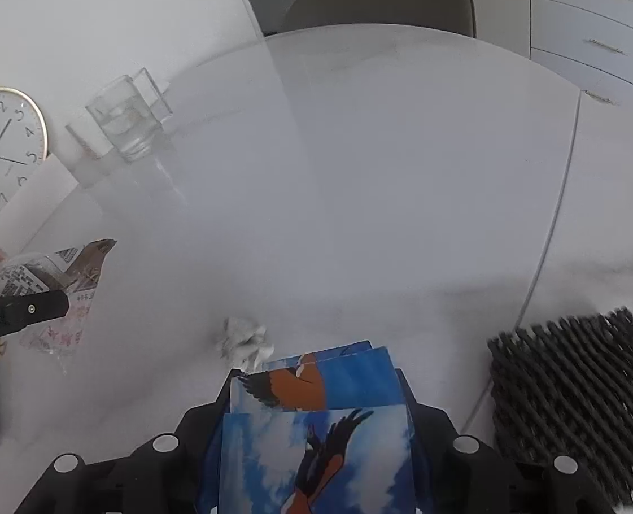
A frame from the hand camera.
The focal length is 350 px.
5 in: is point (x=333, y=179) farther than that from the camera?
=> Yep
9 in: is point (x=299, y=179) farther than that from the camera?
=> Yep
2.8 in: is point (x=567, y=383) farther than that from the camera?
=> Yep
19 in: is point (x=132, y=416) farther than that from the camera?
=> Nope
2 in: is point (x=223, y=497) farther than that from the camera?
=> Yep
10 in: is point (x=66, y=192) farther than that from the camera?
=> Yep
